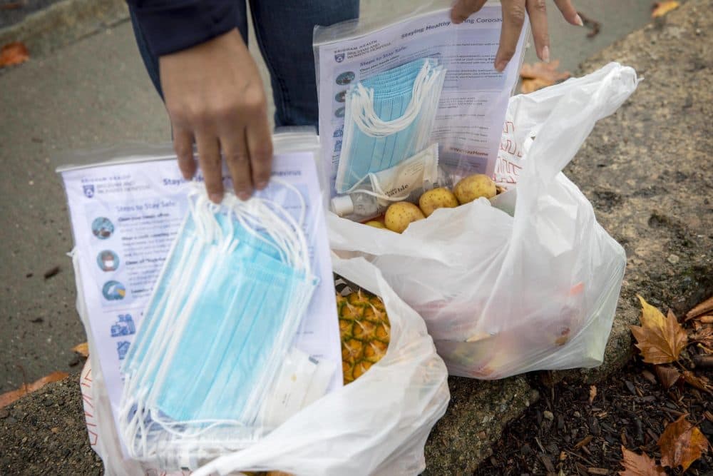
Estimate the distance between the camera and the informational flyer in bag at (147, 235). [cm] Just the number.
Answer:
72.4
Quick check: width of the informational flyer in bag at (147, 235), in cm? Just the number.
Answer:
22.1
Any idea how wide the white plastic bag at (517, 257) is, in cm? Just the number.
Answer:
29.8
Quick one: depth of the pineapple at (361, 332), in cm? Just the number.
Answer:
83.1
